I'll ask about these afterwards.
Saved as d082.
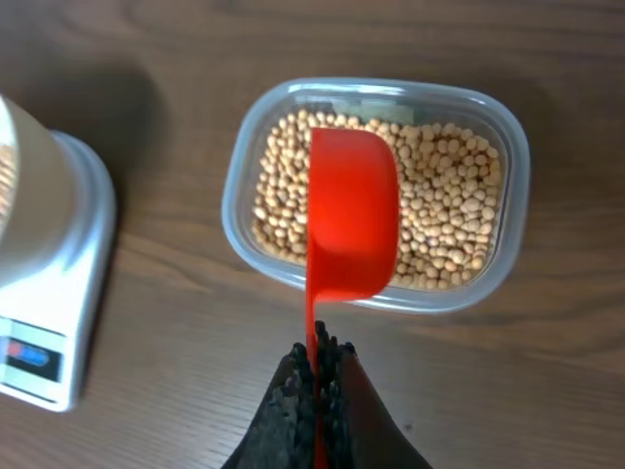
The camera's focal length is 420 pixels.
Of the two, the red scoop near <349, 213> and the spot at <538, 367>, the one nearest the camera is the red scoop near <349, 213>.
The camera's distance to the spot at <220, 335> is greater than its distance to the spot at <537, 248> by 50 mm.
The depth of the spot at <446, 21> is 304 mm.
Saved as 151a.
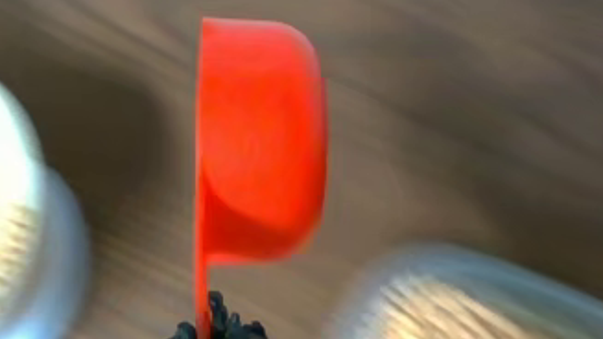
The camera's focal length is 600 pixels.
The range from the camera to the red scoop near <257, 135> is 120 mm.
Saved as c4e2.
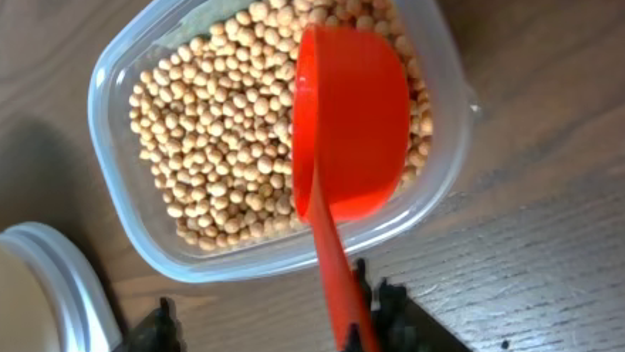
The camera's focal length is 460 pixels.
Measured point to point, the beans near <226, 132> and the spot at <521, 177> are 128 mm apart.
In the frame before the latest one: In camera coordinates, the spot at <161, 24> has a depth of 385 mm.
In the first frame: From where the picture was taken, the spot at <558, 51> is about 279 mm away.
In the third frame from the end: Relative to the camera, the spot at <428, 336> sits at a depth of 272 mm.
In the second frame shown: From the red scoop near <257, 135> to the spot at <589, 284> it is 273 mm.
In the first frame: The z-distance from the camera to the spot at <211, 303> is 319 mm.
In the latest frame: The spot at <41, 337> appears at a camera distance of 290 mm.
